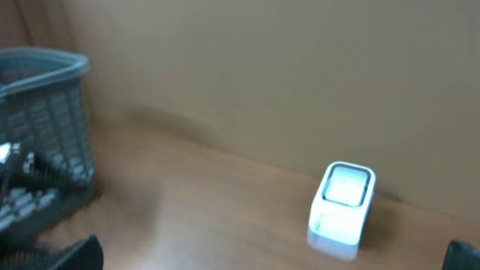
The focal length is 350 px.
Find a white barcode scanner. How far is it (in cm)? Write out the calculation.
Position in the image: (343, 199)
Edge pixels: (327, 253), (352, 165)
Size in the image = sqrt((352 - 327)**2 + (253 - 165)**2) = 91 px
Actual size ~ 15.9 cm
Distance = focal length * actual size / size in the image = 350 * 15.9 / 91 = 61.2 cm
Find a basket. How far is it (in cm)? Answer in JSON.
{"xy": [7, 91], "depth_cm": 53.2}
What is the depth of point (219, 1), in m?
0.69
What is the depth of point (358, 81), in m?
0.62
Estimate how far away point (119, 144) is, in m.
0.93
